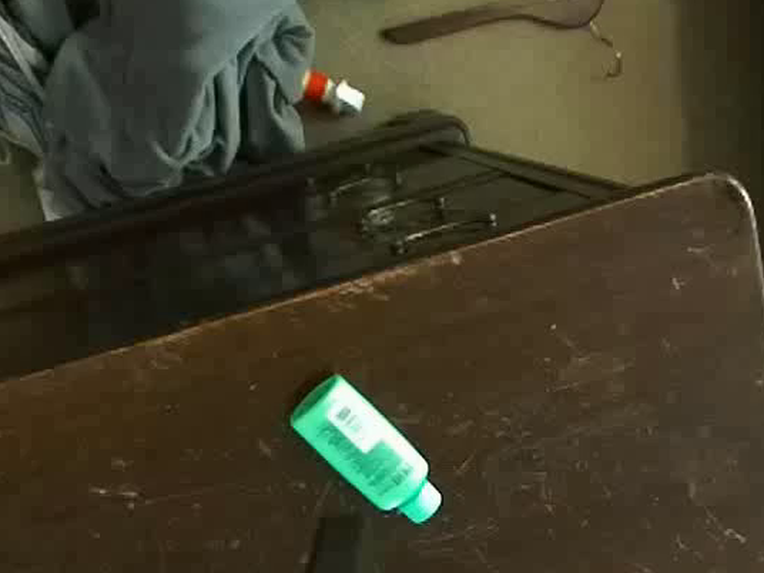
Prompt: If the shoe and the bottle at (335, 419) were swept rightward together in the camera's view, which of the bottle at (335, 419) or the shoe would be at the back, liable to be bumped from behind?
Response: the shoe

Prompt: Suppose a radar at the camera lens pinged once. Would the echo off the shoe arrive after the echo off the bottle at (335, 419)?
Response: yes

Prompt: If the camera's view of one object were obstructed by the other after lining them up, which would be doing the obstructing, the shoe or the bottle at (335, 419)?
Response: the bottle

Prompt: Mirror the photo across its vertical centre line. From the bottle at (335, 419), which way is the shoe now, left or right?
Response: right

